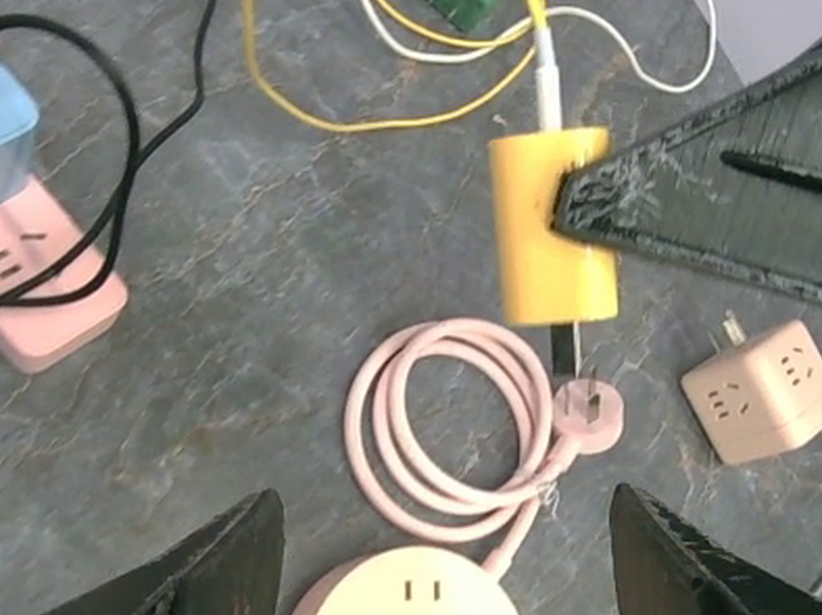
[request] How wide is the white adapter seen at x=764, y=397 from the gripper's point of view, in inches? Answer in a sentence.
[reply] The width of the white adapter seen at x=764, y=397 is 2.9 inches.
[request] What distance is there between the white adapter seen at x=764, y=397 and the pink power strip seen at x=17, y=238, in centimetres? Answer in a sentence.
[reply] Measured point to point, the white adapter seen at x=764, y=397 and the pink power strip seen at x=17, y=238 are 34.6 centimetres apart.
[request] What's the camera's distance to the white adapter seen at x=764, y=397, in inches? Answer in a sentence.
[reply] Along the camera's viewing axis, the white adapter seen at x=764, y=397 is 16.6 inches out.
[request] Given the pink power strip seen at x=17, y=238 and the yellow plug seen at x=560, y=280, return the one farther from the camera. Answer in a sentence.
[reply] As for the pink power strip seen at x=17, y=238 and the yellow plug seen at x=560, y=280, the farther away is the pink power strip.
